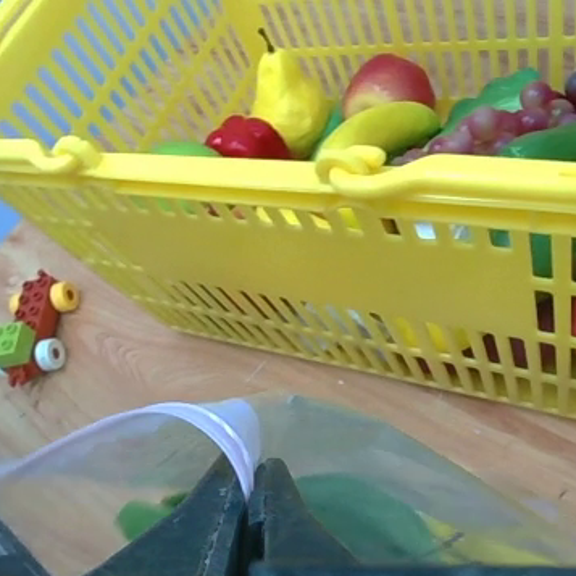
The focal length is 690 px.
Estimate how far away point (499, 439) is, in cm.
43.1
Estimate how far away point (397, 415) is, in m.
0.466
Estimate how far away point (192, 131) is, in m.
0.559
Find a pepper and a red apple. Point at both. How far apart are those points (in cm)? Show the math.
Pepper: pixel (246, 137), depth: about 52.7 cm
Red apple: pixel (389, 79), depth: about 51.5 cm
Offset across the image: about 11.5 cm
Depth offset = 52.7 - 51.5 = 1.2 cm
Distance = sqrt(offset across the image^2 + depth offset^2) = sqrt(11.5^2 + 1.2^2) = 11.6 cm
